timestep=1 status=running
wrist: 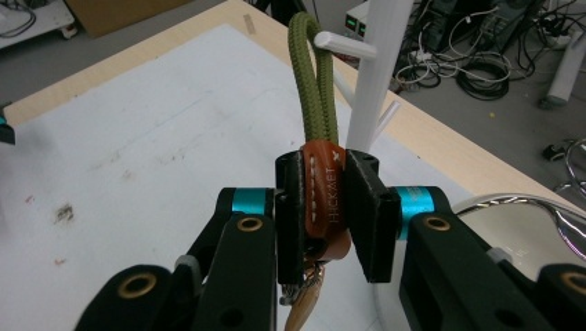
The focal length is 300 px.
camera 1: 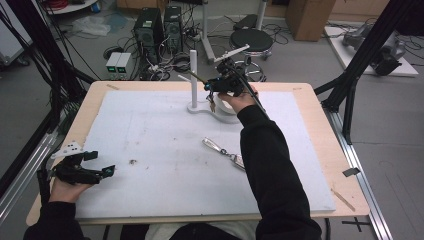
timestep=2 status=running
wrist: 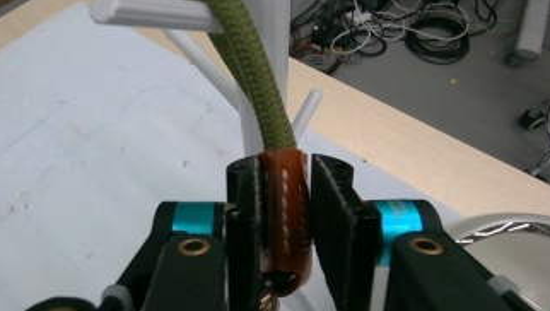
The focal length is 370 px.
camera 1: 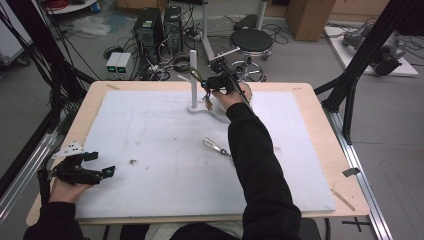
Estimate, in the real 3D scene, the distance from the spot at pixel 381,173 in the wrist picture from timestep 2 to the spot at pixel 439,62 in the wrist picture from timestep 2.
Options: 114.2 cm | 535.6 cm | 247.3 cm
114.2 cm

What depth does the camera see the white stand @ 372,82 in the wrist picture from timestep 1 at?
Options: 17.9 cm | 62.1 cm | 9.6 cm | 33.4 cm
17.9 cm

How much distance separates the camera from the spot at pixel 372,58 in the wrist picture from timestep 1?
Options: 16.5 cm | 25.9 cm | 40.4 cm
16.5 cm

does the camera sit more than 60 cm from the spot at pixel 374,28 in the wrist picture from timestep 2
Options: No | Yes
Yes

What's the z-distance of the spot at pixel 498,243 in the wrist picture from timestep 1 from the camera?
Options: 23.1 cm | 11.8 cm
23.1 cm

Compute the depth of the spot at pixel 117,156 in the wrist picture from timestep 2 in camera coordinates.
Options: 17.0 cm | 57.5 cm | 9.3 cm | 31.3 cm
31.3 cm

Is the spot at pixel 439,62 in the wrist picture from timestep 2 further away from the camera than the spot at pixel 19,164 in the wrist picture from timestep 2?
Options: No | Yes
Yes

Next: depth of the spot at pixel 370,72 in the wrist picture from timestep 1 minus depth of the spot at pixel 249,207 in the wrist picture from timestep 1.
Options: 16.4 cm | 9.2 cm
9.2 cm

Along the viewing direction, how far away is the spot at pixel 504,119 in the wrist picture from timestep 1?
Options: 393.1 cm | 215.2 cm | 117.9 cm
117.9 cm

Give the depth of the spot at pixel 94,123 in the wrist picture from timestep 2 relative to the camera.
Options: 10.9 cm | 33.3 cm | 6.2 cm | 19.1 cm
33.3 cm

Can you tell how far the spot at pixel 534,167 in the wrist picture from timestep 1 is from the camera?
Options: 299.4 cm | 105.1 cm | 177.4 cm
105.1 cm

